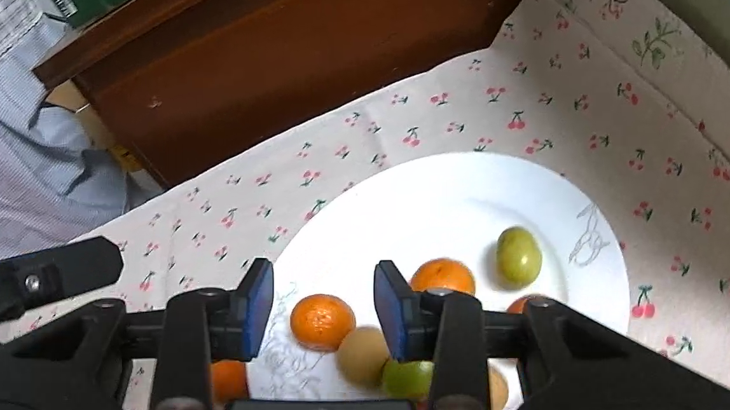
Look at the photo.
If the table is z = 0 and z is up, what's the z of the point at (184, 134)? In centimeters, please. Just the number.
1.8
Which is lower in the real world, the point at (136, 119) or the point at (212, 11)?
point at (136, 119)
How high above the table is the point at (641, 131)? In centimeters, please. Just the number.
1.5
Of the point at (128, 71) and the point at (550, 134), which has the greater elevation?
point at (128, 71)
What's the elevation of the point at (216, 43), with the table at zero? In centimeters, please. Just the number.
9.0
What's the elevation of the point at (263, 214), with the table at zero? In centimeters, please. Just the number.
0.0
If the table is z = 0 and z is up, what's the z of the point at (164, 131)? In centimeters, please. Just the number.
3.1
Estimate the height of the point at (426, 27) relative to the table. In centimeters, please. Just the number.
3.1
